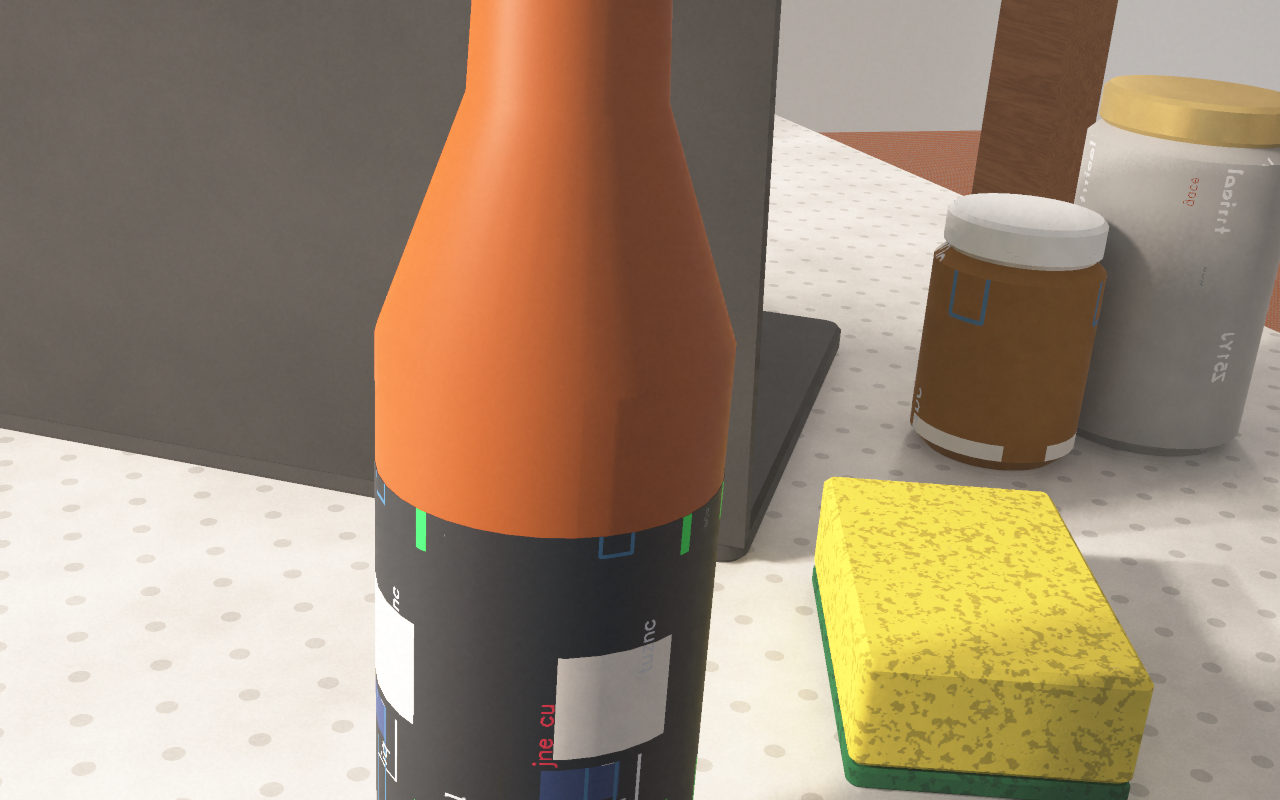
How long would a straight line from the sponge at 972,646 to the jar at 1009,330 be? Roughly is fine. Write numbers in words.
nineteen centimetres

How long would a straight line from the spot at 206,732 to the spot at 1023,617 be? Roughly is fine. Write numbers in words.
twenty-one centimetres

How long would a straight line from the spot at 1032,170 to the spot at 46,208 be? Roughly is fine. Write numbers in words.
two hundred twenty centimetres

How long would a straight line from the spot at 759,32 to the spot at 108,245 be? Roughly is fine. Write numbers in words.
twenty-three centimetres

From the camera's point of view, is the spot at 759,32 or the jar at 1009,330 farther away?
the jar at 1009,330

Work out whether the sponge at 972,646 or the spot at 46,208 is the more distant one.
the spot at 46,208

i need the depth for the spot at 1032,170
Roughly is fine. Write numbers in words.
two hundred forty-four centimetres

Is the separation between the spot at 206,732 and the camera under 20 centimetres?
no

